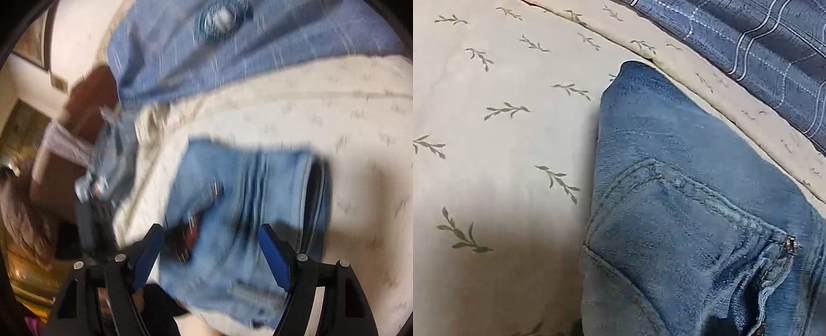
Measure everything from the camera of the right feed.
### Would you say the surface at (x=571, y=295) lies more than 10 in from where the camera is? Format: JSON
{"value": false}

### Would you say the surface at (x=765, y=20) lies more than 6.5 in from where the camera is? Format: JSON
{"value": true}

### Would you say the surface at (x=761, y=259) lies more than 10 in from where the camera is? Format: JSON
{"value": false}

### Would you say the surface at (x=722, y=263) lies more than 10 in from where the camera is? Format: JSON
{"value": false}

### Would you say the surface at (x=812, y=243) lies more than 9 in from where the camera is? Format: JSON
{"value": false}

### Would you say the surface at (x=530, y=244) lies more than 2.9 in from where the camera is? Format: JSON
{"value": true}

